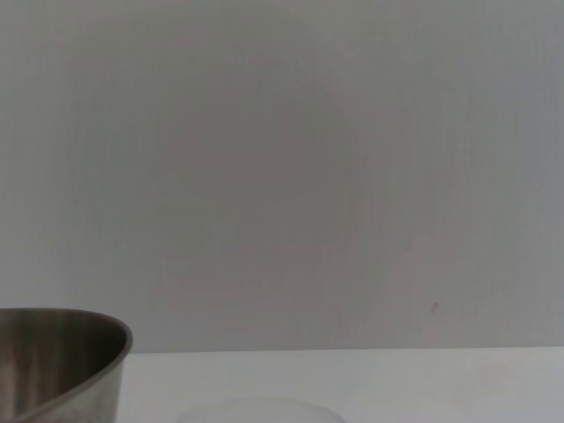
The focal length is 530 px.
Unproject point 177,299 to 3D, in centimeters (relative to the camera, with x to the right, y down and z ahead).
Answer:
(-9.5, 8.0, 49.0)

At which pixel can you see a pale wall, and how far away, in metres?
(283, 158), 0.459 metres

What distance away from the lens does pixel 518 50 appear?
43.4cm

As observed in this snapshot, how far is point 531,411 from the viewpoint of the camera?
36.1 cm

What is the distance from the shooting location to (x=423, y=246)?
468 millimetres

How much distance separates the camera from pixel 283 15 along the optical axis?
0.44 meters

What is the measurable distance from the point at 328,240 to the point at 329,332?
0.09 m

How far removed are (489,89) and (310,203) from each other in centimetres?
17.3

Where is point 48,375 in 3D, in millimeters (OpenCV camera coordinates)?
(-135, 95, 315)

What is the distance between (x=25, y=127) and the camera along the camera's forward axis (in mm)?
464

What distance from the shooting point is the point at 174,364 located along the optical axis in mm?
481

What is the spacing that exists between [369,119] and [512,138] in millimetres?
119

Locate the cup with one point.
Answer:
[255,411]

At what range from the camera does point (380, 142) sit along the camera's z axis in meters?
0.45

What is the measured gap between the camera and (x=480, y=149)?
0.45 m

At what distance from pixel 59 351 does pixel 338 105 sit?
0.28 m
